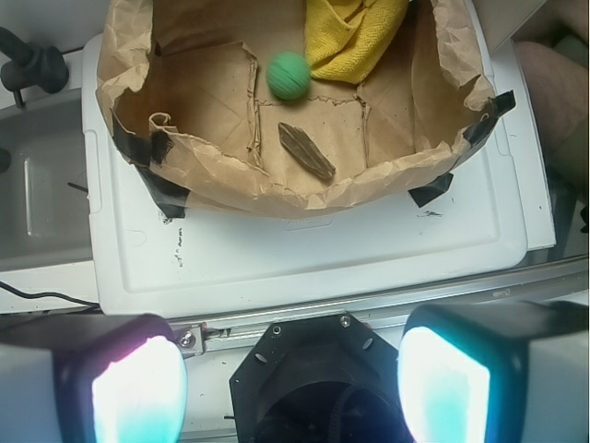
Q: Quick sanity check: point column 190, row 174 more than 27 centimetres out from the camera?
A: no
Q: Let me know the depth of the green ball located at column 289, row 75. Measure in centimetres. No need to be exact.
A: Around 27 centimetres.
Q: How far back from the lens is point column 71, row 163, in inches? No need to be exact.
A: 13 inches or so.
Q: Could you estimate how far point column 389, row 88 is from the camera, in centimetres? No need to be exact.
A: It's about 29 centimetres away.
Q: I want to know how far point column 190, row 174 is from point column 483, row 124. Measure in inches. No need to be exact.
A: About 6 inches.
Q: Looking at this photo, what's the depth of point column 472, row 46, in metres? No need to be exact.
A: About 0.18 metres.
